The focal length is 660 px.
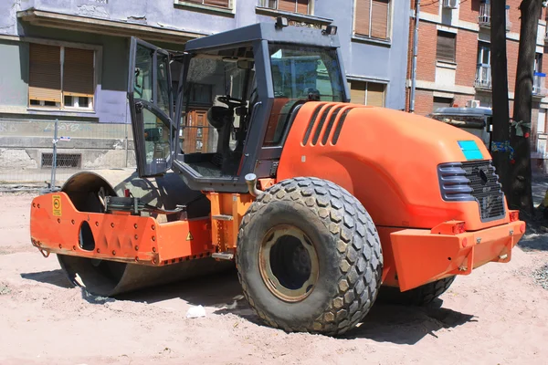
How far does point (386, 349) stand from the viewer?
528cm

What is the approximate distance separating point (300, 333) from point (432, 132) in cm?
202

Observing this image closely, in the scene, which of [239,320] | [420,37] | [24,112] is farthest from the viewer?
[420,37]

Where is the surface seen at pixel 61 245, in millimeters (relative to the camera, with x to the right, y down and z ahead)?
(-2310, 681, 7191)

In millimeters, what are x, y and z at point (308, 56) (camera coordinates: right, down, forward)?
(344, -1272, 6645)

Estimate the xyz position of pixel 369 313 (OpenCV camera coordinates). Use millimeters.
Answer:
(951, 1307, 6590)

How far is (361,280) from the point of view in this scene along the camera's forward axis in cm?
521

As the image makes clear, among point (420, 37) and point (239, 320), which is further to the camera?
point (420, 37)

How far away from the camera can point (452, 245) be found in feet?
16.4

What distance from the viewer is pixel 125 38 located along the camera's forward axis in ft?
60.0

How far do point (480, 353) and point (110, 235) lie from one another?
375 cm

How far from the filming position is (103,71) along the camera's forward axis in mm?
18031

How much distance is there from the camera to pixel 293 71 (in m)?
6.44

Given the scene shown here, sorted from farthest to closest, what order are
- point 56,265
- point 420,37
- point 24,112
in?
1. point 420,37
2. point 24,112
3. point 56,265

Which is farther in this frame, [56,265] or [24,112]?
[24,112]

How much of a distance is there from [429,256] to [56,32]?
14.6m

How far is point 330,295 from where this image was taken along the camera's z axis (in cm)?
526

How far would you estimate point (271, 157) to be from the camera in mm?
6316

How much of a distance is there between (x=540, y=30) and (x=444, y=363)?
3310 centimetres

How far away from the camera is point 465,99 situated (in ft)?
97.8

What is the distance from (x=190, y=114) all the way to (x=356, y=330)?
9.09 feet

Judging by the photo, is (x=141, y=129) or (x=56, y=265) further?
(x=56, y=265)

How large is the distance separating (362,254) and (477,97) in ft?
88.6
